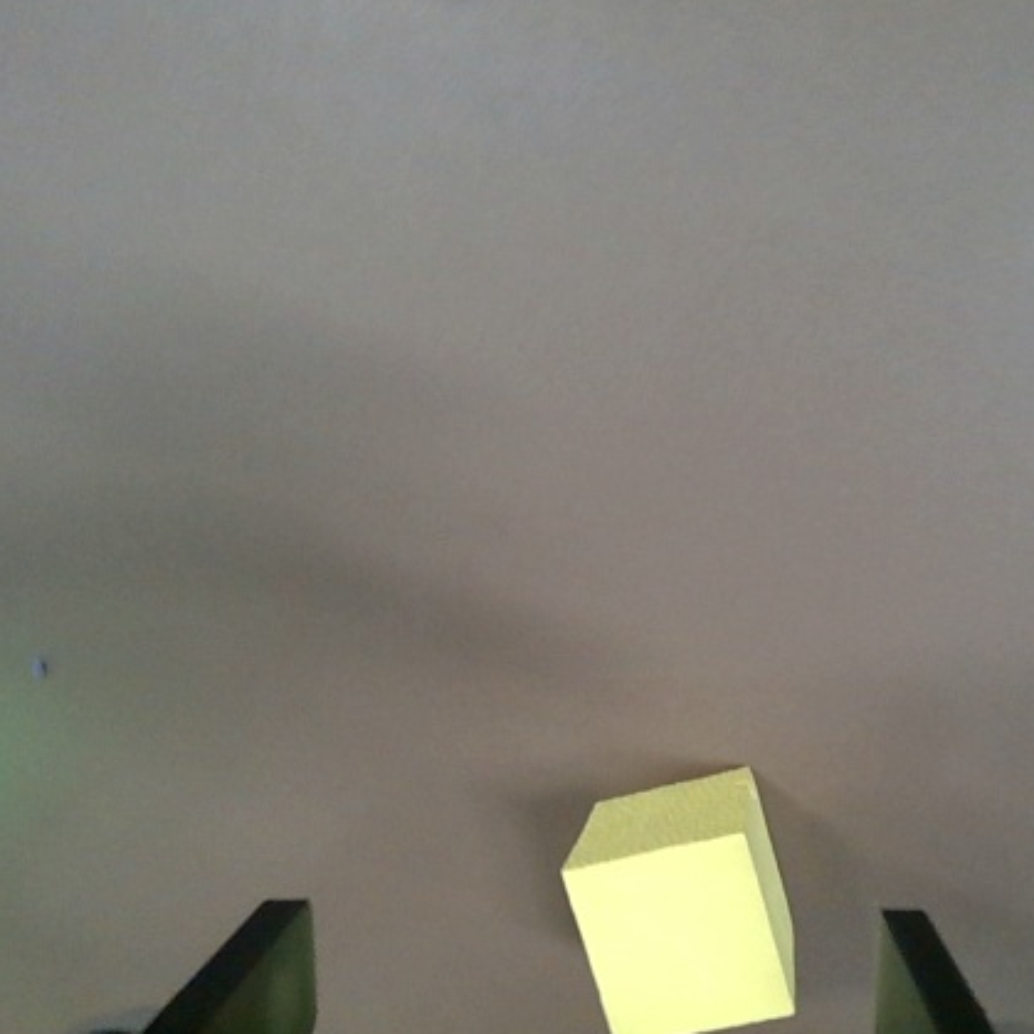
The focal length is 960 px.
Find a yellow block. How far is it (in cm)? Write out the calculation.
Location: (684, 911)
Edge pixels: (650, 790), (710, 1030)
Size in pixels = sqrt((710 - 650)^2 + (1030 - 790)^2) = 247 px
Real size ≈ 8.1 cm
Distance from the camera = focal length * real size / size in pixels = 960 * 8.1 / 247 = 31.5 cm
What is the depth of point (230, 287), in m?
0.323
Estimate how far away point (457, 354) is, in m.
0.320
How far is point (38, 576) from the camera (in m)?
0.362
